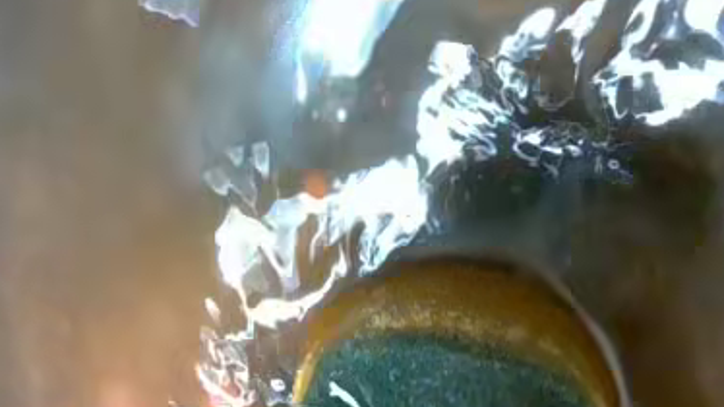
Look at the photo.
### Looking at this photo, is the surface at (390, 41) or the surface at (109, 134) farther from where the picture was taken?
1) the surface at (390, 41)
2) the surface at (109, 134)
2

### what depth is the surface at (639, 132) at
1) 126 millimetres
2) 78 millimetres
2

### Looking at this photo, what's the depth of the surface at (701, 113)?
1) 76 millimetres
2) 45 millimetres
1

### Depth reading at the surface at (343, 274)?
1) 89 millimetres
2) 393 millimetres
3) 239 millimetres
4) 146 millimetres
1

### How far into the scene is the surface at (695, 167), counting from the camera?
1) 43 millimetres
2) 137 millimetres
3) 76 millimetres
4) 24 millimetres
3

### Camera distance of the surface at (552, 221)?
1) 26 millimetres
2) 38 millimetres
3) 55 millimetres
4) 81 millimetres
4

